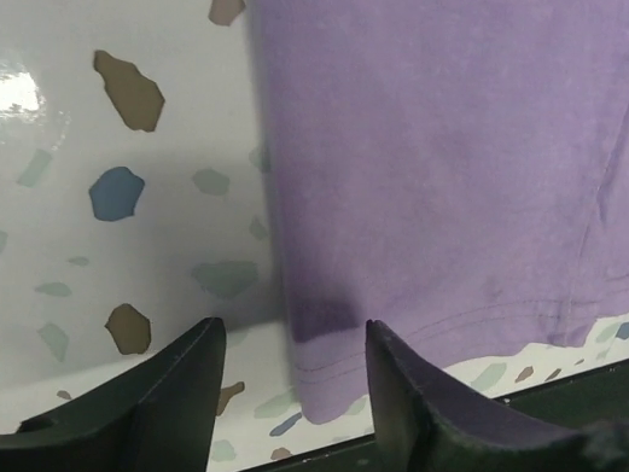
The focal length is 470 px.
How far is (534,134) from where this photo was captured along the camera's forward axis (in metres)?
0.147

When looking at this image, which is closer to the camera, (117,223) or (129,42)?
(129,42)

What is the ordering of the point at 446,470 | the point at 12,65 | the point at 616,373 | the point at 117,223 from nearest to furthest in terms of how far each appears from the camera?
1. the point at 446,470
2. the point at 12,65
3. the point at 117,223
4. the point at 616,373

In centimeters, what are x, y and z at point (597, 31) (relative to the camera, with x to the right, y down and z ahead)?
(8.1, -5.8, 13.4)

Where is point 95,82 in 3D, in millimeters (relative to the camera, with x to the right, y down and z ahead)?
(-48, -33, 104)

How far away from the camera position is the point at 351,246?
14.9 cm

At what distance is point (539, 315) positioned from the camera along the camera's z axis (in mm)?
200

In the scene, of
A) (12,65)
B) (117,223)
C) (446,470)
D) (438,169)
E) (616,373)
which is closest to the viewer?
(446,470)

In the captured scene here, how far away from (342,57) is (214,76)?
3.2 centimetres

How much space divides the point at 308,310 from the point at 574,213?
0.345 feet

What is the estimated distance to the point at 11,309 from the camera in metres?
0.126

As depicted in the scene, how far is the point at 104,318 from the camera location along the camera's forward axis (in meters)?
0.136

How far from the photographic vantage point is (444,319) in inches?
7.15

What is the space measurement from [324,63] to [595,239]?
0.136 metres

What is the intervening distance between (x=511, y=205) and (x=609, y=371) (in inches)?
5.75

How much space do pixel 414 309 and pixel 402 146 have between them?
66 mm

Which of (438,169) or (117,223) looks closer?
(117,223)

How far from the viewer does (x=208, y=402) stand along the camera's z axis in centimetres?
12.0

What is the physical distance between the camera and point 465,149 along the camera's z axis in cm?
14.2

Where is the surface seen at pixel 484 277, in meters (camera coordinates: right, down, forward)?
(0.064, 0.015, 0.176)

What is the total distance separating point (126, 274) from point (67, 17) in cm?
6.5

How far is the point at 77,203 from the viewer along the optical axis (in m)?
0.116

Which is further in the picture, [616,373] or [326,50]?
[616,373]
